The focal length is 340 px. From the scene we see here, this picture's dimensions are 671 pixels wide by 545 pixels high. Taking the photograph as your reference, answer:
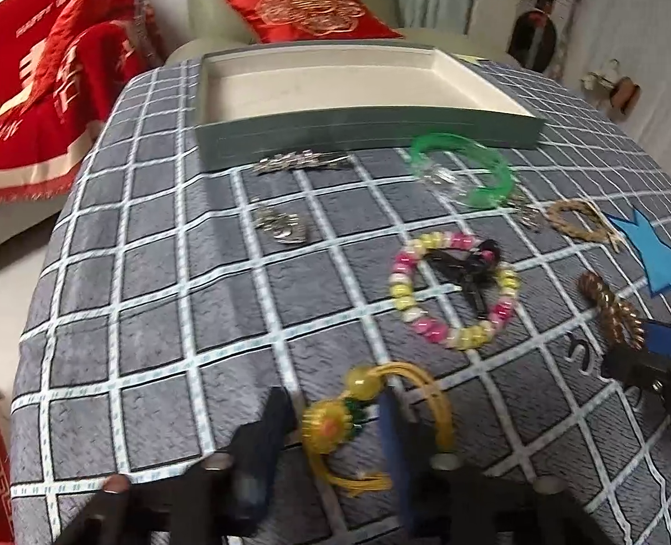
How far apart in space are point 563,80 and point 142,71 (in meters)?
2.56

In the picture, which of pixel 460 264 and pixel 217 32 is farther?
pixel 217 32

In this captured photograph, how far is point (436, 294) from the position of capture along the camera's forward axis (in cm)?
15.8

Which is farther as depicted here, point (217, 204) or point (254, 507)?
point (217, 204)

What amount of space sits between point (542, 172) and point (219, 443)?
302mm

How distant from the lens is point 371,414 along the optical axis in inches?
4.78

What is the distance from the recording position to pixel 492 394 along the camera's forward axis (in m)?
0.13

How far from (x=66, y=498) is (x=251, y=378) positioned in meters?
0.10

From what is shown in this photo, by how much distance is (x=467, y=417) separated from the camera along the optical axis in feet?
0.40

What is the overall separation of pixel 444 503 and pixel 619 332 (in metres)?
0.16

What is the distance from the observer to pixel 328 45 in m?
0.34

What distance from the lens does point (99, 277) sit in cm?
15.6

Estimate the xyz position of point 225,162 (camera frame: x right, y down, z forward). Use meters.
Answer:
(-0.072, -0.074, 0.209)

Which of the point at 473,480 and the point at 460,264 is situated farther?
the point at 460,264

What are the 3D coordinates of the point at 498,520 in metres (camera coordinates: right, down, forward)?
(0.038, 0.055, 0.056)

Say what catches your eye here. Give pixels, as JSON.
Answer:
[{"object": "red cushion", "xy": [313, 8]}, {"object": "red blanket", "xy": [4, 57]}, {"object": "yellow cord bracelet", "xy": [374, 424]}]

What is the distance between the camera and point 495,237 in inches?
7.37

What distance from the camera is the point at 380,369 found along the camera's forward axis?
12.4 cm
